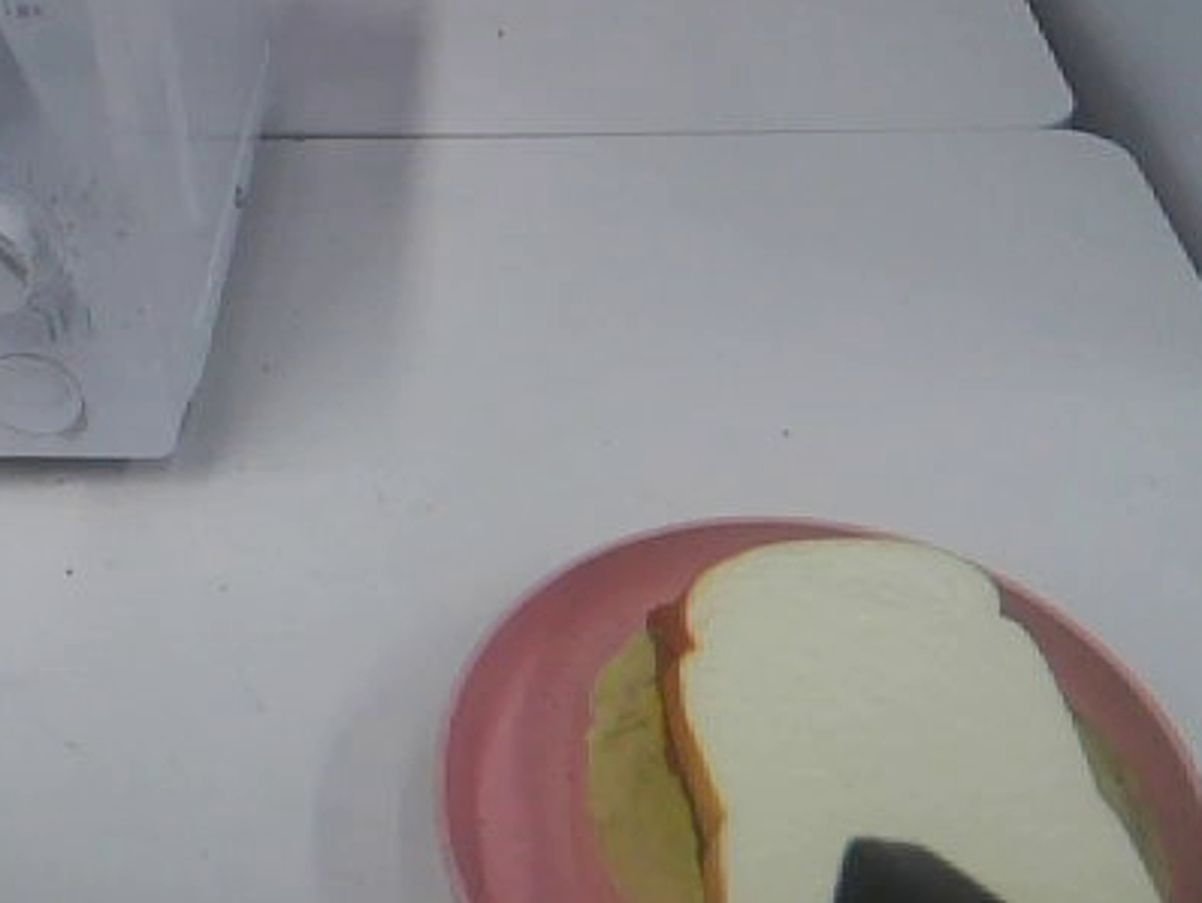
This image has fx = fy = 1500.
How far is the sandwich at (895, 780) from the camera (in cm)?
40.2
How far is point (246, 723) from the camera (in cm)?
47.7
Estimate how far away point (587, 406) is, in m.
0.578
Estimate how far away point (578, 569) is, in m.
0.473
